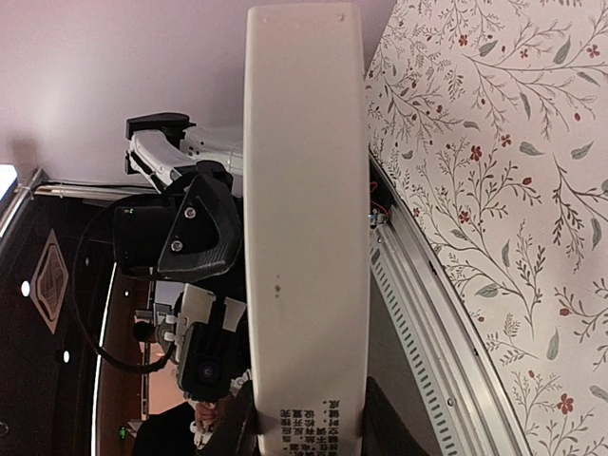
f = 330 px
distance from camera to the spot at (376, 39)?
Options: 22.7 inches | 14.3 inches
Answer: 22.7 inches
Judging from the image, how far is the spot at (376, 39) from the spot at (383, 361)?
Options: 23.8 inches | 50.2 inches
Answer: 23.8 inches
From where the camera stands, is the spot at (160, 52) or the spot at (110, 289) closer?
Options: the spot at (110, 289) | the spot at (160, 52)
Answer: the spot at (160, 52)
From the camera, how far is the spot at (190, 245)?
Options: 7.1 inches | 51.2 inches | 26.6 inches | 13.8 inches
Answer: 7.1 inches
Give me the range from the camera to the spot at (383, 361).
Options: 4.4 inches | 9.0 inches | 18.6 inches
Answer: 18.6 inches
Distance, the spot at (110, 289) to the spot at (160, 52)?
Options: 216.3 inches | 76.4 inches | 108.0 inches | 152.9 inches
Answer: 152.9 inches
